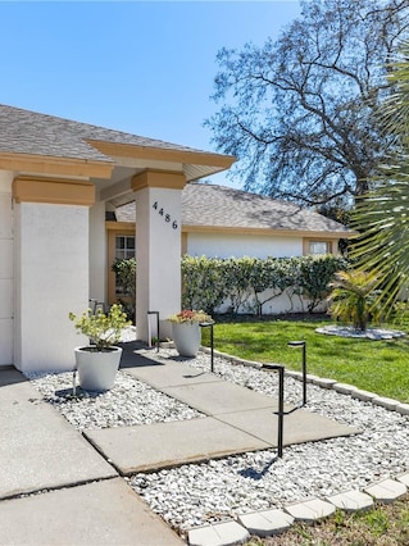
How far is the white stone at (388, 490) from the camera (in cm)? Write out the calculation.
Opposite edges: (363, 489), (407, 490)
Actual span ≈ 34.4 cm
Apparent span = sqrt((407 - 363)^2 + (490 - 489)^2) = 44 px
Focal length ≈ 490 px
Depth = focal length * actual span / apparent span = 490 * 34.4 / 44 = 383.1 cm
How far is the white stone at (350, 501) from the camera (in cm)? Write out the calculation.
Opposite edges: (332, 504), (372, 497)
Actual span ≈ 30.0 cm
Apparent span = sqrt((372 - 332)^2 + (504 - 497)^2) = 41 px
Depth = focal length * actual span / apparent span = 490 * 30.0 / 41 = 358.5 cm
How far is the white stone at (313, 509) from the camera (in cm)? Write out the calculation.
Opposite edges: (291, 515), (333, 504)
Actual span ≈ 31.5 cm
Apparent span = sqrt((333 - 291)^2 + (515 - 504)^2) = 43 px
Depth = focal length * actual span / apparent span = 490 * 31.5 / 43 = 359.0 cm
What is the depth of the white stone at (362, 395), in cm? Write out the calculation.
Opposite edges: (351, 392), (374, 398)
Actual span ≈ 32.3 cm
Apparent span = sqrt((374 - 351)^2 + (398 - 392)^2) = 24 px
Depth = focal length * actual span / apparent span = 490 * 32.3 / 24 = 659.5 cm
